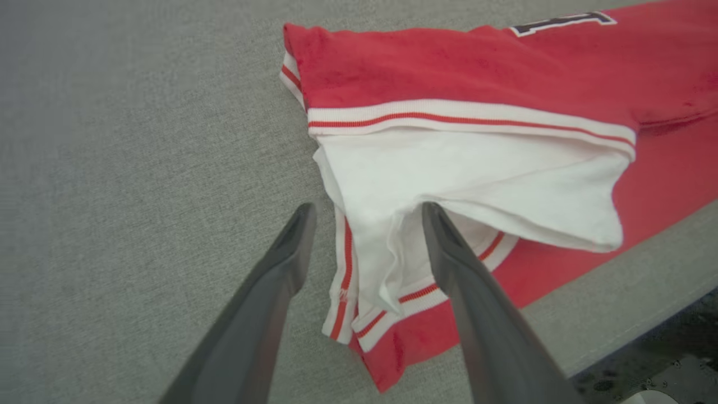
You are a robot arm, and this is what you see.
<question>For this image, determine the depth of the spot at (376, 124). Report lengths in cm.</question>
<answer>Depth: 14.9 centimeters.</answer>
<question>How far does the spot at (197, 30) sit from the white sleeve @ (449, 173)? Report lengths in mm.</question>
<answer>Estimated: 205 millimeters.</answer>
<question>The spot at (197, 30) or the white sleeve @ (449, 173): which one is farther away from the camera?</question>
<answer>It would be the spot at (197, 30).</answer>
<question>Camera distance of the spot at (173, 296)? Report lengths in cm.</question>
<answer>It's 14.7 centimeters away.</answer>
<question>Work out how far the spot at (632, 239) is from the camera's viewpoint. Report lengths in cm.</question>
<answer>Its depth is about 15.3 centimeters.</answer>
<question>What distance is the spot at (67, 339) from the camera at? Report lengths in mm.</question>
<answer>Roughly 142 millimeters from the viewpoint.</answer>
